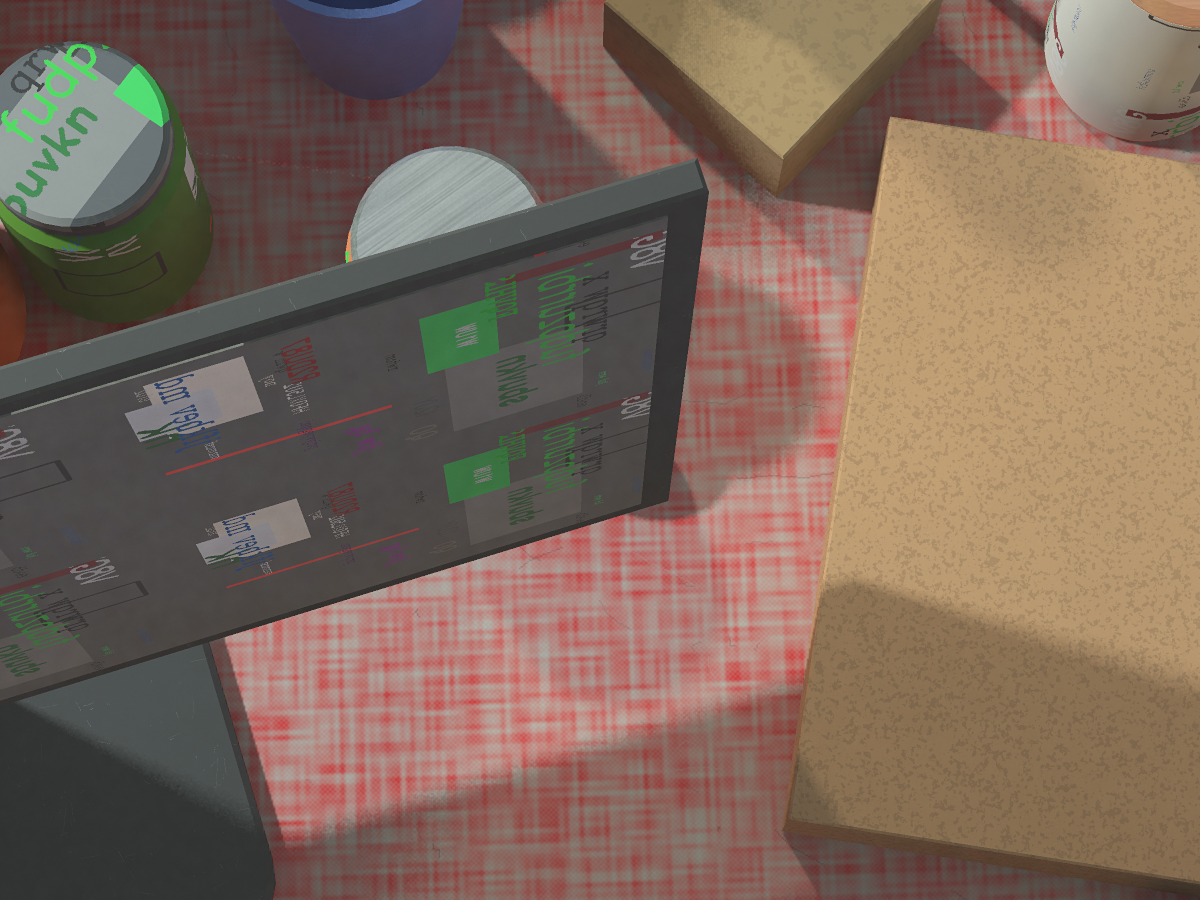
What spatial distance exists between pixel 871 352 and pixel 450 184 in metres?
0.151

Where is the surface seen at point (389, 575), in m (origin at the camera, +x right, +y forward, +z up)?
(-0.062, 1.021, -0.037)

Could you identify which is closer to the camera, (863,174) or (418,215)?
(418,215)

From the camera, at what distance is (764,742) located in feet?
3.701

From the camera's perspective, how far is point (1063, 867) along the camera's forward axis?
3.600 feet

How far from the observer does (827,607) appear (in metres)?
1.102

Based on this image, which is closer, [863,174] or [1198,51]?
[1198,51]

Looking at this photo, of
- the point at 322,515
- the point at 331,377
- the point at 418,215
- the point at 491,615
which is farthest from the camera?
the point at 491,615

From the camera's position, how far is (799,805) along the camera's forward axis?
1088 mm

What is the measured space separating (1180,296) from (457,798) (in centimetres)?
28.4

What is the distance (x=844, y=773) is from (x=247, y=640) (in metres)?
0.200

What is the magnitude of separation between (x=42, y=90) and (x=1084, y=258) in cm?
33.7

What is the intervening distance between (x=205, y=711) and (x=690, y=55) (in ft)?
0.866

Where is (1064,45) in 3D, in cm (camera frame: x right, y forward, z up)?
(15.2, 114.1, 13.3)

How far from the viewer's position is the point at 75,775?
111.4 centimetres

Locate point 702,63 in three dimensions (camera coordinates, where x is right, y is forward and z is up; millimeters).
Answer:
(33, 1132, 126)

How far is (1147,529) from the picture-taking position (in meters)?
1.108

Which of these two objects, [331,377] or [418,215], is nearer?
[331,377]

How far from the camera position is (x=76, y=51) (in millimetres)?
1060

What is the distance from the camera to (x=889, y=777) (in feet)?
3.577

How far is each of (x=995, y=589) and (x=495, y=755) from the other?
170mm

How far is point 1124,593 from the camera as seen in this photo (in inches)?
43.45

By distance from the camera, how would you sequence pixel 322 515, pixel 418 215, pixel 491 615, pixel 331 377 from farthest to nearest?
pixel 491 615, pixel 418 215, pixel 322 515, pixel 331 377
